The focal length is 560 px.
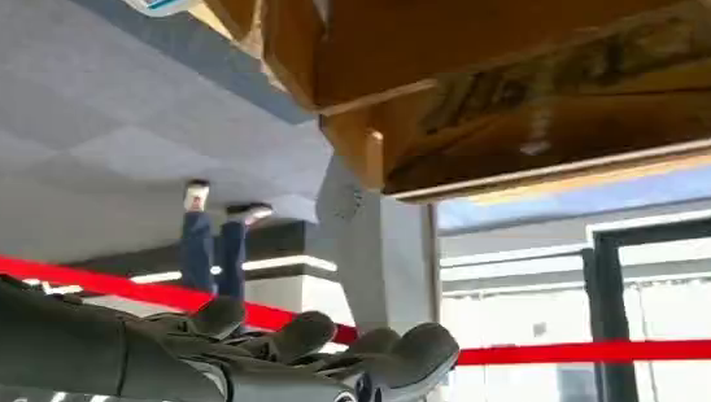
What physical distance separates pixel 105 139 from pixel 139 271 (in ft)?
6.687

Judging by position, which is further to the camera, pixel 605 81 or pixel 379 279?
pixel 379 279

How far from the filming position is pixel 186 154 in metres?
2.396

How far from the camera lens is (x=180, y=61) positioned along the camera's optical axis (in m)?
1.710

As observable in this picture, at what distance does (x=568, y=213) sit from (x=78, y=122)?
7.964ft

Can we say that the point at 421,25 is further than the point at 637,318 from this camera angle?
No

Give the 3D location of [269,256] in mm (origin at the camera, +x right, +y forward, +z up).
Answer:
(-510, 3256, -322)

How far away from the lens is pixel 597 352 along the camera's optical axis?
4.396 ft

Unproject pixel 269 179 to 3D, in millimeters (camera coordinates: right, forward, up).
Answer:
(-416, 2654, 102)

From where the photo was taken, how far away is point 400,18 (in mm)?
146

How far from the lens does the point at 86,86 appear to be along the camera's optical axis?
73.49 inches

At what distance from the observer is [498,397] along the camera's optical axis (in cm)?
358.5

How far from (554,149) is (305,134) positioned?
6.910ft

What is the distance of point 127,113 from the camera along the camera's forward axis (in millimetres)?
2048

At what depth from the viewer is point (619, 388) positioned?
3014 millimetres

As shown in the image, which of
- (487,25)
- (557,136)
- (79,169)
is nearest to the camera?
(557,136)

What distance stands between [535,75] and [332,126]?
5.9cm

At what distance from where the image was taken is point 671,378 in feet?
10.364

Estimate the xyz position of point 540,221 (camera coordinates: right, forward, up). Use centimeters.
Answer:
(100.9, 320.0, -11.1)

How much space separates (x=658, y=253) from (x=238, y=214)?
2307mm

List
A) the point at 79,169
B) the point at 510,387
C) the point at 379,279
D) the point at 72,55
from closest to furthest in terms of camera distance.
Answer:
the point at 379,279 → the point at 72,55 → the point at 79,169 → the point at 510,387

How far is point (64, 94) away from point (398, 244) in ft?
4.486

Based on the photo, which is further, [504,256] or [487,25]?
[504,256]
